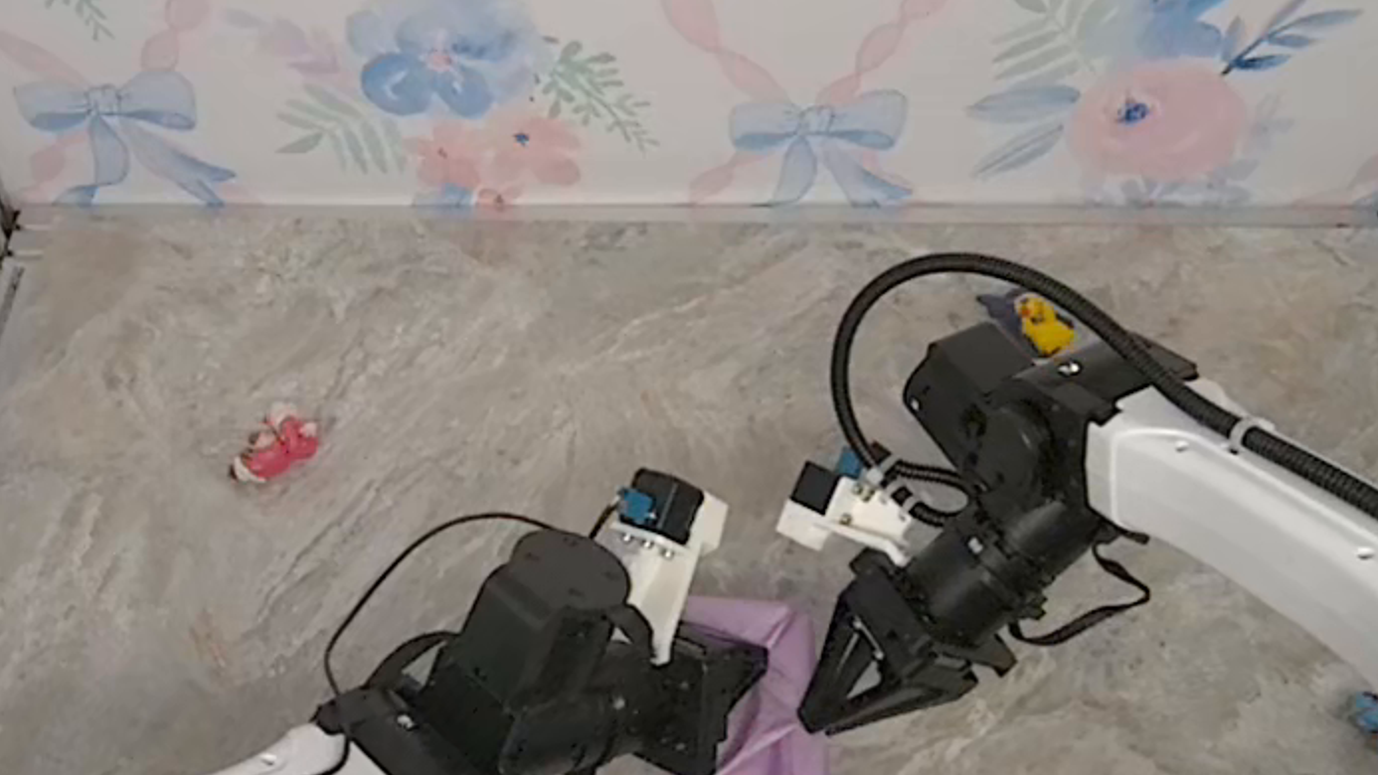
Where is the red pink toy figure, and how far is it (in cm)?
(279, 442), 106.2 cm
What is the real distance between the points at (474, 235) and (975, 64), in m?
0.429
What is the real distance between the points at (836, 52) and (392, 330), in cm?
41.3
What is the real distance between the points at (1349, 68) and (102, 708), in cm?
104.7
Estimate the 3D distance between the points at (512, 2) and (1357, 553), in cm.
76.0
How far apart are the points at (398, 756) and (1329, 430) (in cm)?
79.7
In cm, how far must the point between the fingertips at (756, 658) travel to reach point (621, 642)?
10.9
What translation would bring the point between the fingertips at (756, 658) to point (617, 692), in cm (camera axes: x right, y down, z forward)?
-7.8, -0.4, -10.9
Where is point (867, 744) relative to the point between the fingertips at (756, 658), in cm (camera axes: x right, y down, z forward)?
8.2, 7.7, 11.3
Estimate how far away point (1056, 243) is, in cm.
124.4
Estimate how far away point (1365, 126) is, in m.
1.232
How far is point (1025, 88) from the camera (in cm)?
119.8
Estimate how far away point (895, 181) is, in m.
1.268
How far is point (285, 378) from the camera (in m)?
1.137
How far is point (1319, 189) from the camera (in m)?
1.288
